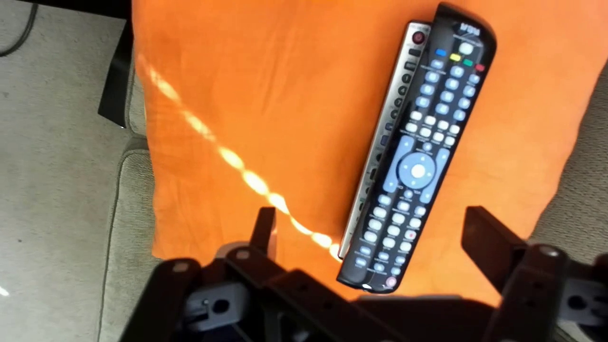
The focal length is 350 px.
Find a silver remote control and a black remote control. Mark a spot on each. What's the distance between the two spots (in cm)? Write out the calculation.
Silver remote control: at (419, 29), depth ≈ 23.7 cm
Black remote control: at (459, 51), depth ≈ 22.2 cm
Offset across the image ≈ 2.9 cm
Depth offset = 23.7 - 22.2 = 1.5 cm
Total distance = √(offset across the image² + depth offset²) = √(2.9² + 1.5²) = 3.3 cm
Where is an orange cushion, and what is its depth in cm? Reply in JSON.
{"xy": [264, 71], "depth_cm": 25.9}
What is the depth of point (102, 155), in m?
1.00
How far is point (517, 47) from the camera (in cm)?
25.8
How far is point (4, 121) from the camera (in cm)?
98.0
